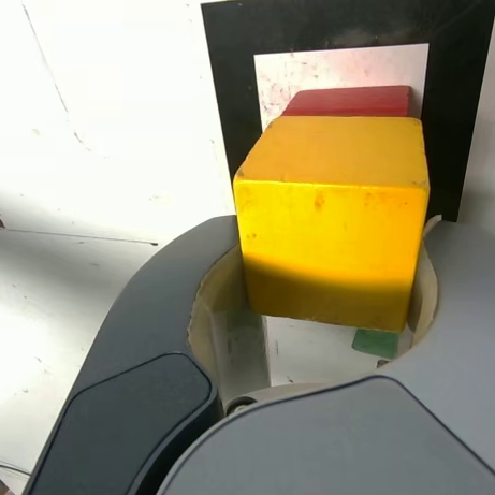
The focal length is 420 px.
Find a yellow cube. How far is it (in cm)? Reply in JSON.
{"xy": [332, 219], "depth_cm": 9.1}
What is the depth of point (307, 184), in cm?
8.8
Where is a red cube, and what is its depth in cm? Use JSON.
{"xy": [349, 100], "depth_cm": 14.1}
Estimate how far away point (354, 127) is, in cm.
11.1
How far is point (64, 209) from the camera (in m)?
0.238
